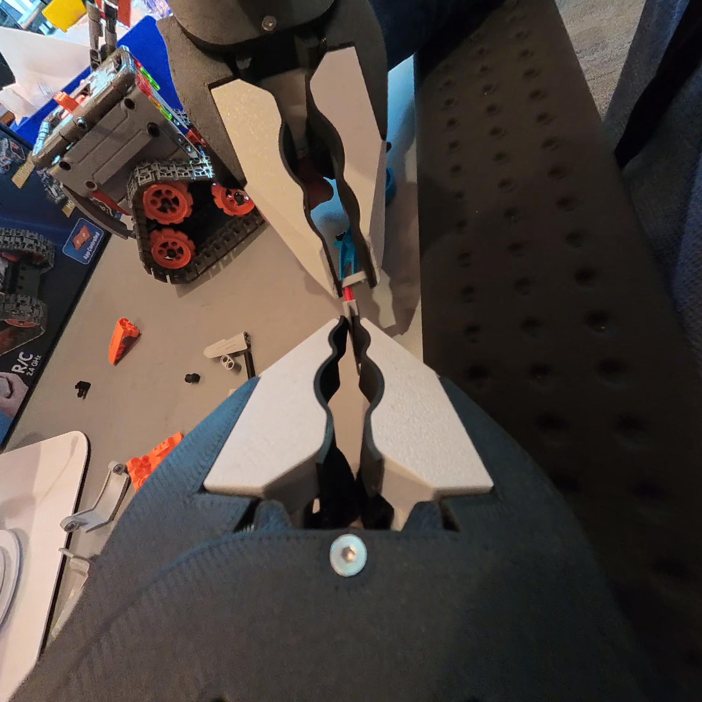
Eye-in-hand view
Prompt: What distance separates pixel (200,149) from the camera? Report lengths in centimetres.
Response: 28.4 centimetres

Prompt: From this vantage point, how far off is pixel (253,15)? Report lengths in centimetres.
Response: 12.1 centimetres

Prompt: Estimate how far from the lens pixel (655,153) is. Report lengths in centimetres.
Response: 13.3 centimetres

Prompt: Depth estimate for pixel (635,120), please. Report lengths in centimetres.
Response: 13.6 centimetres

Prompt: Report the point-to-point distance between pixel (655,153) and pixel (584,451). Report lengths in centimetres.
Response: 13.9 centimetres

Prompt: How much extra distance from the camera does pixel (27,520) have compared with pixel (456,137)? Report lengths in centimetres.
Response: 5.7 centimetres

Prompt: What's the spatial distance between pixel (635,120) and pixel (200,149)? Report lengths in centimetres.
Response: 32.6 centimetres

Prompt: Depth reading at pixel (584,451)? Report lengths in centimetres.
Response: 10.7 centimetres

